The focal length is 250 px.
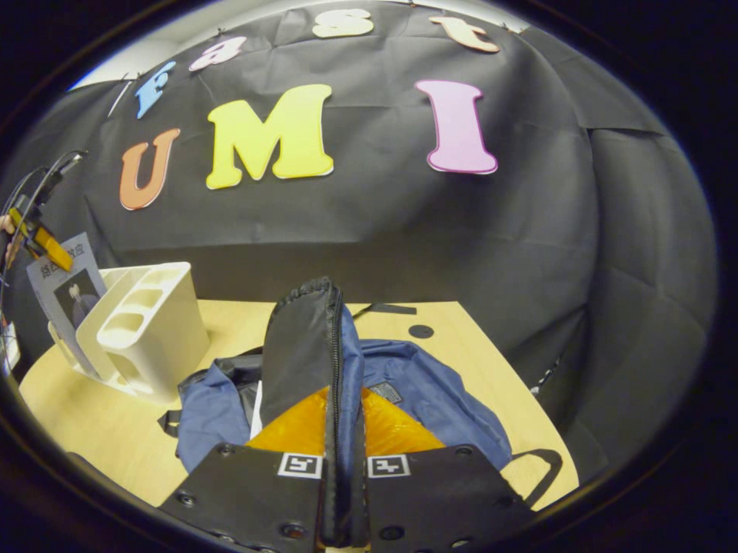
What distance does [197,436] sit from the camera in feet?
0.597

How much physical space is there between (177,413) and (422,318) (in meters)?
0.548

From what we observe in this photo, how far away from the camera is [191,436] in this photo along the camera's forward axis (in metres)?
0.177

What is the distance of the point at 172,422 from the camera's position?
21.7 cm

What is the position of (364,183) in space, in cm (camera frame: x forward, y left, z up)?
(52.8, 0.4, 23.6)

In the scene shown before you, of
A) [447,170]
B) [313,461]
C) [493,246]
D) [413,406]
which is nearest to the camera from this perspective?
[313,461]

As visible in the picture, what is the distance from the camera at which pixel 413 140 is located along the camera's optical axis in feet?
1.592

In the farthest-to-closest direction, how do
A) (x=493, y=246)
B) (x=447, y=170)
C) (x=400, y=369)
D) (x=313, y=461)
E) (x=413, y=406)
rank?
1. (x=493, y=246)
2. (x=447, y=170)
3. (x=400, y=369)
4. (x=413, y=406)
5. (x=313, y=461)

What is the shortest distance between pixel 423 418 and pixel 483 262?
46.3 cm

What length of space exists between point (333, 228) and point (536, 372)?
81.4 centimetres

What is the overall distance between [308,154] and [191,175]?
0.362m

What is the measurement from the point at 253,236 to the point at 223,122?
1.342 ft

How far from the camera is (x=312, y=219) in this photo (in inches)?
22.01

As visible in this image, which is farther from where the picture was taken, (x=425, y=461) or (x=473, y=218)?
(x=473, y=218)

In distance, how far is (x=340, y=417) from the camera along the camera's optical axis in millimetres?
100

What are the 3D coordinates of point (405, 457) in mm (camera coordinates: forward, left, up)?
(61, -14, -65)

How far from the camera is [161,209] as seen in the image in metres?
0.555

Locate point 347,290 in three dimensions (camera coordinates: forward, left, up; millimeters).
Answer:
(631, 52, -39)

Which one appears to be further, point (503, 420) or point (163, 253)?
point (163, 253)

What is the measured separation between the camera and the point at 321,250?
1.904 feet

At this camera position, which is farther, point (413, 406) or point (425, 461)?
point (413, 406)

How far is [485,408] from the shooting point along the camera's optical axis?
0.812 feet

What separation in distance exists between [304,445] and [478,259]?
603 mm
